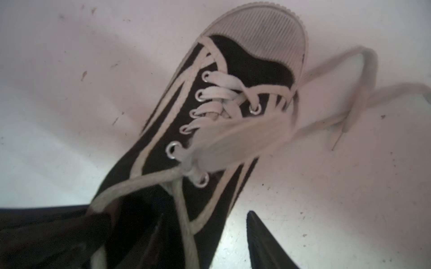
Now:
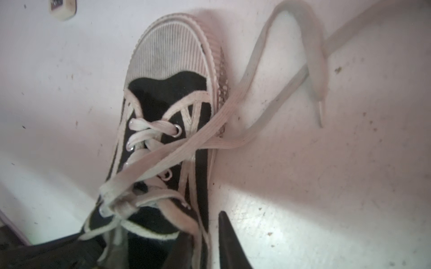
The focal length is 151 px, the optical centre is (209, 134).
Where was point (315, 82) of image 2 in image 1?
[365, 121]
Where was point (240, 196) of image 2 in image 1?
[285, 200]
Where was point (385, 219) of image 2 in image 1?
[386, 229]
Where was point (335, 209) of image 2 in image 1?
[357, 219]
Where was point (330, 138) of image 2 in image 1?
[365, 165]
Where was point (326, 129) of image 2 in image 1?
[364, 158]
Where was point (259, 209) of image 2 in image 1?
[300, 213]
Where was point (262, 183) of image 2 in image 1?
[308, 191]
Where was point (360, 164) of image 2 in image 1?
[379, 188]
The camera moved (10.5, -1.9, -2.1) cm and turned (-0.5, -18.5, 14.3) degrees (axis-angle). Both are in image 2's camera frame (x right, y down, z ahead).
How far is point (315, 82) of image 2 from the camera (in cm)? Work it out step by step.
In image 1: (365, 121)
Lens distortion: small
Without the rotation = (365, 121) rotated by (0.5, 18.5, -14.3) degrees = (508, 42)
Shift in x = 508 - 315 = 193 px
Pixels from centre = 508 - 209 = 299 px
Depth = (focal length * move right - pixels from centre * move ahead) / shift = (151 * 10.5 - 299 * (-2.1)) / 193 = (1585.5 - (-627.9)) / 193 = 2213.4 / 193 = 11.5 cm
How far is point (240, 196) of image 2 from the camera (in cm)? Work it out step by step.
In image 1: (285, 200)
Lens distortion: small, but non-square pixels can throw off triangulation
Depth ~ 13.8 cm
